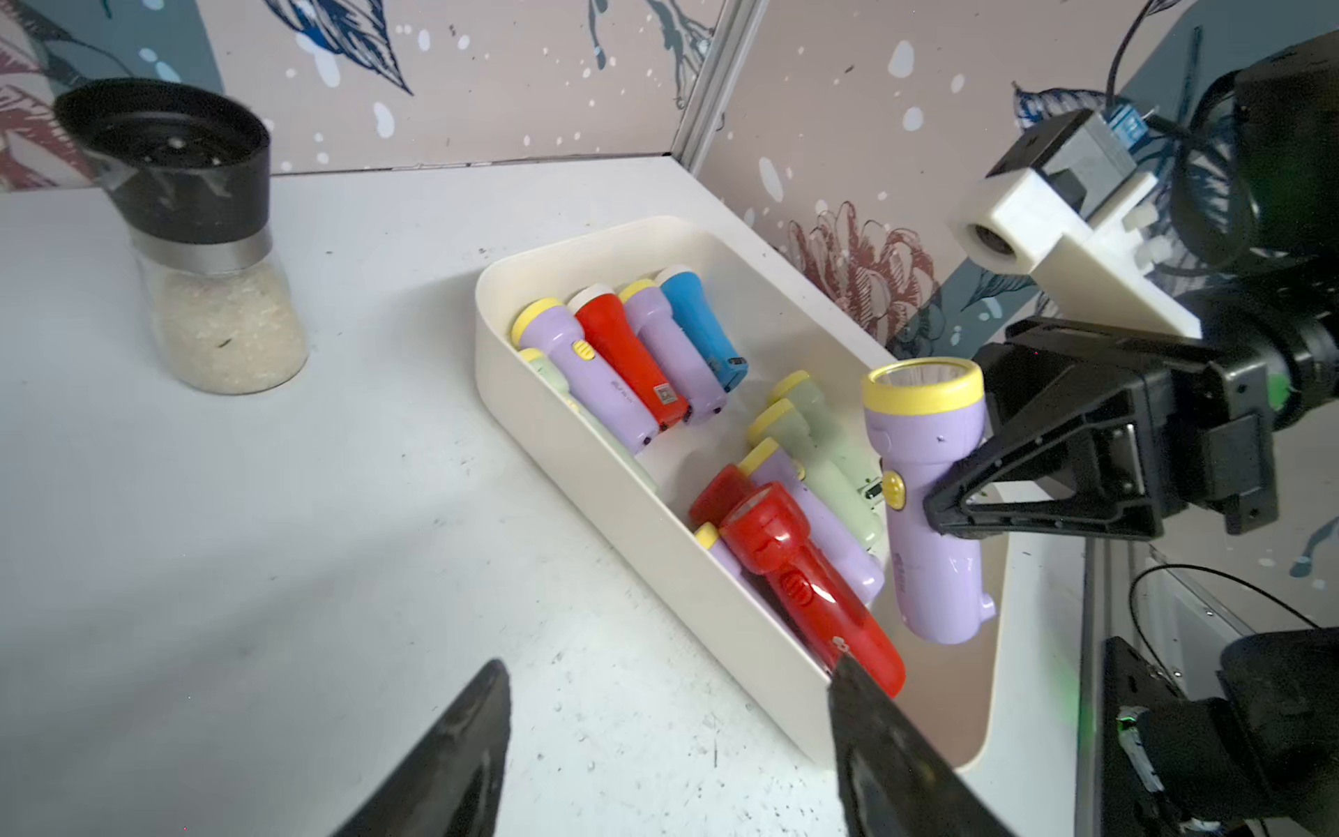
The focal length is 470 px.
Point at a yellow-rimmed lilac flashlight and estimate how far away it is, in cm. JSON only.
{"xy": [925, 465], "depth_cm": 19.3}
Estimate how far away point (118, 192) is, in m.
0.181
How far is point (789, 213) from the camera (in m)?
0.703
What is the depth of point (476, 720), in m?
0.078
